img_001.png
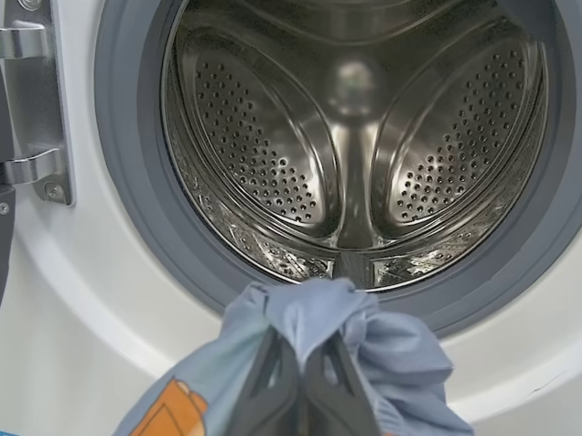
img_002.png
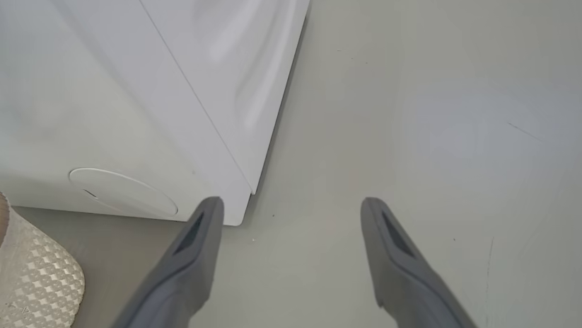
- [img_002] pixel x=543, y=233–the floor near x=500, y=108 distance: 0.146 meters
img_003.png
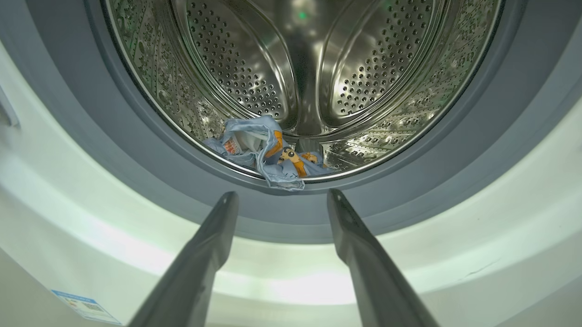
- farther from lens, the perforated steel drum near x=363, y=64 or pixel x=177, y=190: the perforated steel drum near x=363, y=64
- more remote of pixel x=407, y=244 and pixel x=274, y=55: pixel x=274, y=55
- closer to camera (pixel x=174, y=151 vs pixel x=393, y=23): pixel x=174, y=151
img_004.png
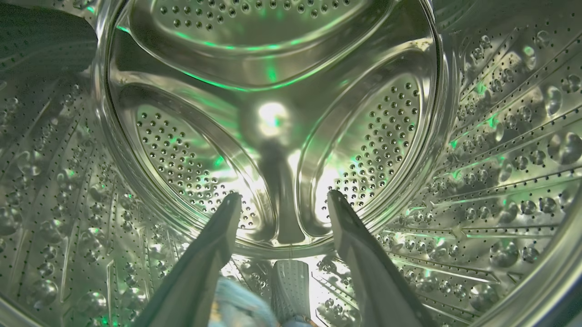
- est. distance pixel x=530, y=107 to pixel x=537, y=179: 0.081 meters
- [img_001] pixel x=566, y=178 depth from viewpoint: 0.282 meters
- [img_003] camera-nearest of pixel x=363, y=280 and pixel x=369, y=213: pixel x=363, y=280
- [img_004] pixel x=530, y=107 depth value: 0.239 meters
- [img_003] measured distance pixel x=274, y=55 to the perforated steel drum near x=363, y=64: 0.167 meters
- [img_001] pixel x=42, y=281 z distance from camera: 0.345 meters
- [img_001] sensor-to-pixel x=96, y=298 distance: 0.359 meters
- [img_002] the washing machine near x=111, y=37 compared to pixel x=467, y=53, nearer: the washing machine near x=111, y=37
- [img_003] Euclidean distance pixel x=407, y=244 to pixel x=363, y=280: 0.170 meters
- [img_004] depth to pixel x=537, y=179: 0.224 meters
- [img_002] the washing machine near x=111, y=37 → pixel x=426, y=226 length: 0.300 meters
